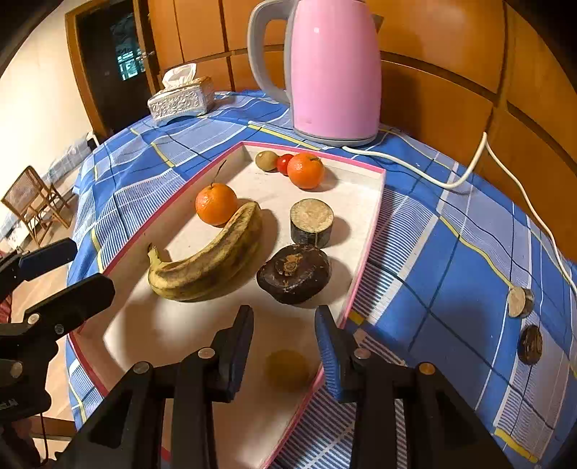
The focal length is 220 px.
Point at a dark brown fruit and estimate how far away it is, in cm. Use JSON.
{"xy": [297, 272], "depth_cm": 13.8}
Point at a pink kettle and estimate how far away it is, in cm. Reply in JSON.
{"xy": [323, 95], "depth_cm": 23.8}
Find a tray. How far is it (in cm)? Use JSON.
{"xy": [155, 329], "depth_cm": 14.6}
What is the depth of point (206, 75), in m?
0.629
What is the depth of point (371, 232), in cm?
15.5
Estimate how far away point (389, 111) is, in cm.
34.6
